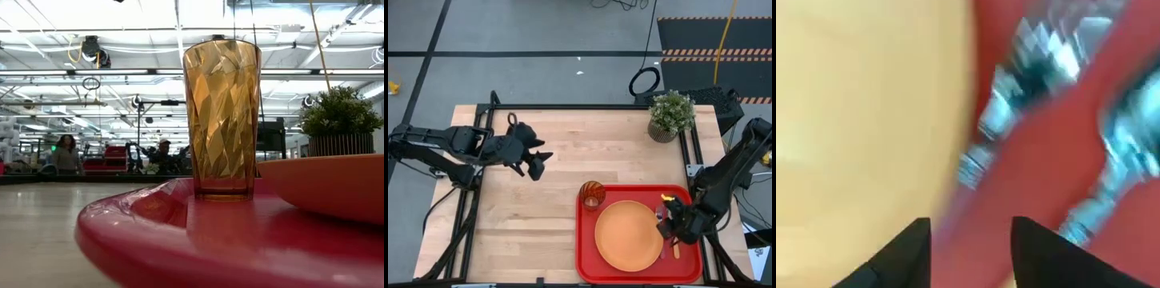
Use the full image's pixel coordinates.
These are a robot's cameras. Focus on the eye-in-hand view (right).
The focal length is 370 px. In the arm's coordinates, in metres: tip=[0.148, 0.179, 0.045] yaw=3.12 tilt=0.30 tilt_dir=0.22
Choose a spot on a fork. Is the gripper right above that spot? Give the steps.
Fork: pixel (1034, 54)
Going straight down, the gripper lands at: (994, 168)
Offset right in the image ≈ 0.011 m
Offset up in the image ≈ 0.045 m
Image right, in the arm's axes = (cos(yaw), sin(yaw)) = (cos(3.12), sin(3.12)) = (-1.000, 0.022)
Image up, in the arm's axes = (-sin(yaw), cos(yaw)) = (-0.022, -1.000)
Move = offset right × image right + offset up × image up = 0.011 × (-1.000, 0.022) + 0.045 × (-0.022, -1.000) = (-0.012, -0.045) m
Goal = tip + move = (0.148, 0.179) + (-0.012, -0.045) = (0.136, 0.134) m
Length of the move = √((-0.012)² + (-0.045)²) = 0.047 m
Lined up (within 0.02 m)? 0.047 ≥ 0.02, so no
